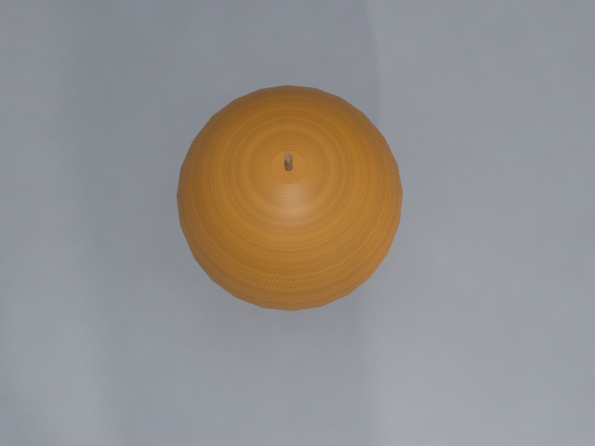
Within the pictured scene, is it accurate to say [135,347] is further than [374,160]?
Yes

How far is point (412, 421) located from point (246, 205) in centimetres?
10.8

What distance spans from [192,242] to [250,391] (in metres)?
0.066

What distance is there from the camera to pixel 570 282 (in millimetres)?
459

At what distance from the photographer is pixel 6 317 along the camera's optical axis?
0.456m

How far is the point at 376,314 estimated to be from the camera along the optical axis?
456 mm

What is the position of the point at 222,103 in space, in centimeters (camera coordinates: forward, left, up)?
(47.7, 2.9, 4.6)

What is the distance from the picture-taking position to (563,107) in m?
0.476

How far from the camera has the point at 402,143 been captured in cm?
47.2

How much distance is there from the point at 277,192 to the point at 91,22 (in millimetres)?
136

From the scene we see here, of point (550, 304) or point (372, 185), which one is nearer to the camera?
point (372, 185)

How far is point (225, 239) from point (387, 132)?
101 mm

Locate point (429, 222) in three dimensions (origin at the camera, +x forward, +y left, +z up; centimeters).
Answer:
(46.4, -4.9, 0.0)

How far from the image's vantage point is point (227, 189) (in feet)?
1.307

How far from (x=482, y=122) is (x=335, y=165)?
0.099 metres

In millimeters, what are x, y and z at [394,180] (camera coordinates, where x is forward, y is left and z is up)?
(415, -32, 14)

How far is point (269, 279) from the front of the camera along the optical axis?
1.323ft

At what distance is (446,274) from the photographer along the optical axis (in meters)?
0.459

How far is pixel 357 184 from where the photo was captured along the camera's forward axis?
15.74 inches

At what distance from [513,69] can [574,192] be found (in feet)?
0.176
